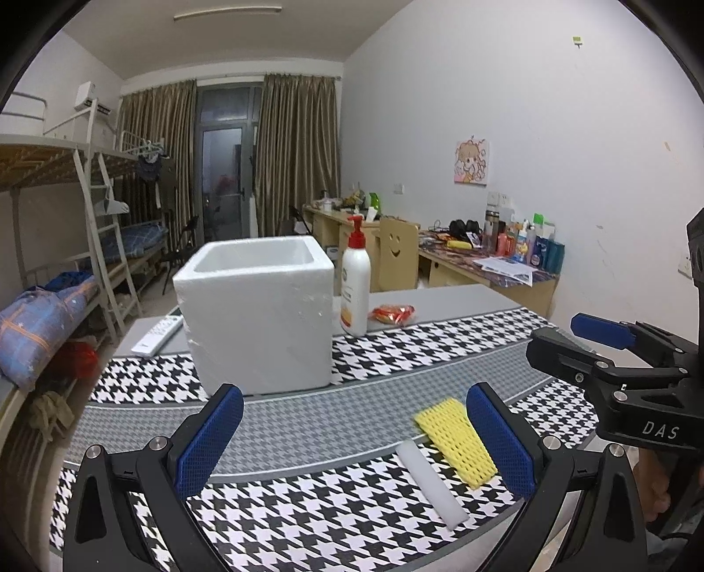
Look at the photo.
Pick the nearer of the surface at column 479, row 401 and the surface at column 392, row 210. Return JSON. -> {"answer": "surface at column 479, row 401"}
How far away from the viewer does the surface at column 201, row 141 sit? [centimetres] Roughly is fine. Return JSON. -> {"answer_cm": 272}
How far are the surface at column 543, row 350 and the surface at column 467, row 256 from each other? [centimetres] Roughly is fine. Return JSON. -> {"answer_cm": 104}
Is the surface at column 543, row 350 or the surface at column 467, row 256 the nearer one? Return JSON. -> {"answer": "surface at column 543, row 350"}
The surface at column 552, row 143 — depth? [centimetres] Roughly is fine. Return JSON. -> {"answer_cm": 84}
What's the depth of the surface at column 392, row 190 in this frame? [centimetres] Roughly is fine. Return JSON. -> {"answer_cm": 229}
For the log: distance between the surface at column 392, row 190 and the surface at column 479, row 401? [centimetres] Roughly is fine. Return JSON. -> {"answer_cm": 248}
